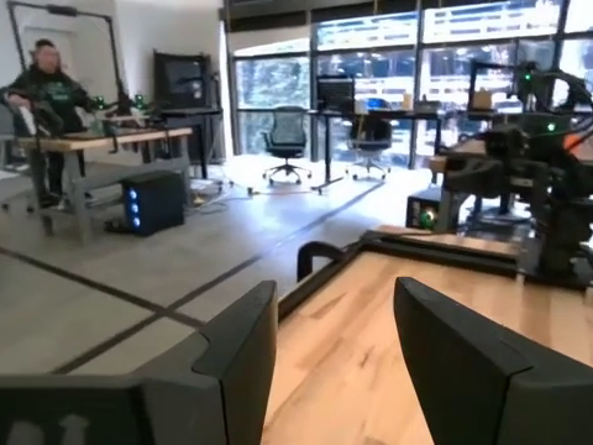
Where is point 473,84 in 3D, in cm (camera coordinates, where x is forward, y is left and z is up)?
(316.2, -140.4, 109.1)

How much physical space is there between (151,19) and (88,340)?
4.14 meters

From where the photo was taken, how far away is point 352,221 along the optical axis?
3686 mm

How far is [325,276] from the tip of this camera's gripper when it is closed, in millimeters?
642

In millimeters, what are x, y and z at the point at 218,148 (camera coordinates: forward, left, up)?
(5320, 1041, 974)

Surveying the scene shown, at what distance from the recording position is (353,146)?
504.6 centimetres

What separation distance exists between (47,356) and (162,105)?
10.086 feet

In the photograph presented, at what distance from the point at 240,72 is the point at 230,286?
160.86 inches

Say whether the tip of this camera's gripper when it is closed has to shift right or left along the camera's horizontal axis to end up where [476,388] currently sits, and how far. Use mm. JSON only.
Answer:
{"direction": "right", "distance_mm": 20}

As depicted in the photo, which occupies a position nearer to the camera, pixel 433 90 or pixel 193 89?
pixel 193 89

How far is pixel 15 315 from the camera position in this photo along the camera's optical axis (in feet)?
7.22

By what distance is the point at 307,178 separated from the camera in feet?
17.13

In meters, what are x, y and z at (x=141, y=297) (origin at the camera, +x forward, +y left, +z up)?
(2.391, 0.931, -0.449)

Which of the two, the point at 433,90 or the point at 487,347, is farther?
the point at 433,90

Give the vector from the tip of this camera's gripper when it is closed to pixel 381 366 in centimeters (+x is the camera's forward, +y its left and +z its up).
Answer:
(40.4, -9.9, -16.6)

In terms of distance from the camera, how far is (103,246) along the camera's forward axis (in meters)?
3.20

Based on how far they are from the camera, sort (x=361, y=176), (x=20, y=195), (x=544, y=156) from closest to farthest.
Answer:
(x=544, y=156) → (x=20, y=195) → (x=361, y=176)

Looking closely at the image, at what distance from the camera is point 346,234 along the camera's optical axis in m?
3.37

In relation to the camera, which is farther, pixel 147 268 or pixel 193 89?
pixel 193 89

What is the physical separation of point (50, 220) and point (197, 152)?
5.737ft

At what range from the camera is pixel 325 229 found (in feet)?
11.51

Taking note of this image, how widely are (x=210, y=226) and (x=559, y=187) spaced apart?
10.422 feet

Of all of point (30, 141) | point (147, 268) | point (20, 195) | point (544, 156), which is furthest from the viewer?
point (20, 195)

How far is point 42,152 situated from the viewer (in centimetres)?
322.4

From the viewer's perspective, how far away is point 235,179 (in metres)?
5.24

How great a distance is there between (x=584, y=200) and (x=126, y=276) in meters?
2.62

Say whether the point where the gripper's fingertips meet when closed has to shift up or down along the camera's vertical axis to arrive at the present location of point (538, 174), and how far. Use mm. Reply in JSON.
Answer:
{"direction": "up", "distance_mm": 88}
